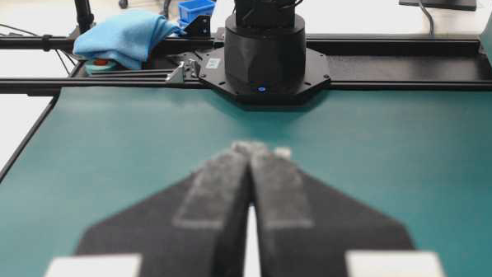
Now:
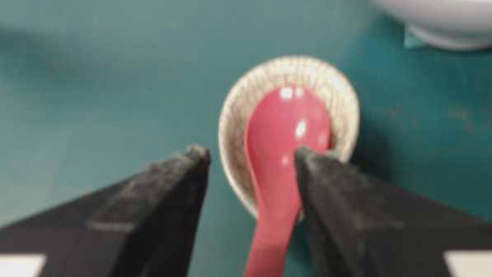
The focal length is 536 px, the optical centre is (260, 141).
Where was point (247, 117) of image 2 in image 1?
out of view
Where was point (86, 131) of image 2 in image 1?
out of view
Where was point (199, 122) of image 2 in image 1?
out of view
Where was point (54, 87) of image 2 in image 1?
out of view
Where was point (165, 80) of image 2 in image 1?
out of view
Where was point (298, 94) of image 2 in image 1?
out of view
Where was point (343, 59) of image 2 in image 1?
out of view
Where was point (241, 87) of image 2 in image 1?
out of view
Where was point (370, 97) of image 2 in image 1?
out of view
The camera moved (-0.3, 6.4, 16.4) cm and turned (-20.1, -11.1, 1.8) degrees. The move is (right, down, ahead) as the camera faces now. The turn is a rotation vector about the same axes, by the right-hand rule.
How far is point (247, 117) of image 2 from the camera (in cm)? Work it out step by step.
Same point in image 1: out of view, so can't triangulate
Depth by eye ≈ 24.4 cm
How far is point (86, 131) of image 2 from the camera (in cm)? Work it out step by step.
Same point in image 1: out of view, so can't triangulate
Depth by eye ≈ 27.7 cm
